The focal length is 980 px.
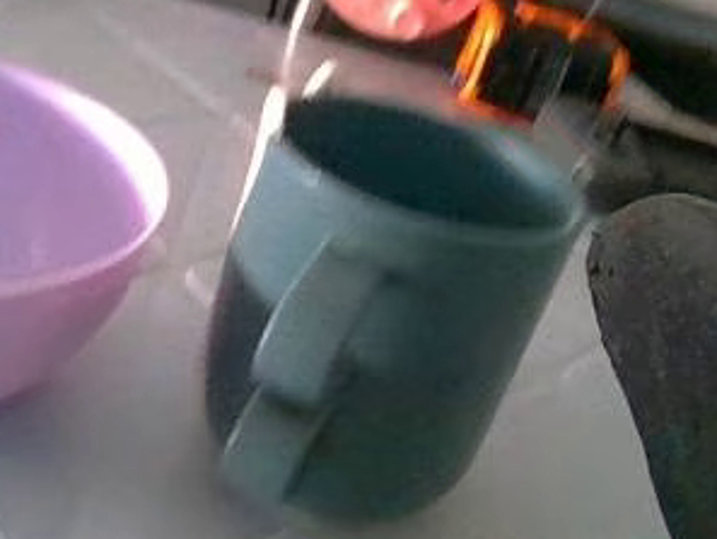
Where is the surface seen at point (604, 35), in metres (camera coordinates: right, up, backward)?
(0.152, 0.148, -0.629)

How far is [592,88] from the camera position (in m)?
0.613

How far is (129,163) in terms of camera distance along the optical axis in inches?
10.79

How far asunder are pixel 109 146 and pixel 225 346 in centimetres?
7.9

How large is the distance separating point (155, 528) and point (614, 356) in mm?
156

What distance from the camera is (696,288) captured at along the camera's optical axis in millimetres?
87

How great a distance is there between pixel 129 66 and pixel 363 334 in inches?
13.79

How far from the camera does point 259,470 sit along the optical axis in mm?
228

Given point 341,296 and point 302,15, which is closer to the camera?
point 341,296

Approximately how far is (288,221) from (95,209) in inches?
3.14

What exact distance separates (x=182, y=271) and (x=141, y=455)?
9.8 cm

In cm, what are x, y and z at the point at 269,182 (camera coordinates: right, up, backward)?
(-2.1, 2.0, -22.1)

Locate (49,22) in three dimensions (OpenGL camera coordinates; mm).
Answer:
(-180, 143, -540)

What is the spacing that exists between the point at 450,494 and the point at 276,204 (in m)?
0.106

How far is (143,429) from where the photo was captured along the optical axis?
0.859 ft

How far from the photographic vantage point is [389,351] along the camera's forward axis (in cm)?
21.9

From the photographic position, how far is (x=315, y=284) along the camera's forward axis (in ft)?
0.692

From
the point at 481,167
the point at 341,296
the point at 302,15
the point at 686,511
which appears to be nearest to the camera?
the point at 686,511

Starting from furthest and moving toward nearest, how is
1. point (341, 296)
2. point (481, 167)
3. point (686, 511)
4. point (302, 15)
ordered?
point (302, 15) > point (481, 167) > point (341, 296) > point (686, 511)

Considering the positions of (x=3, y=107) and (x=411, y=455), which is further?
(x=3, y=107)

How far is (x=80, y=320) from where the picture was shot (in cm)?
21.7

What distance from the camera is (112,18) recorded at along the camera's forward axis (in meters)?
0.584

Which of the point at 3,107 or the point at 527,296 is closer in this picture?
the point at 527,296
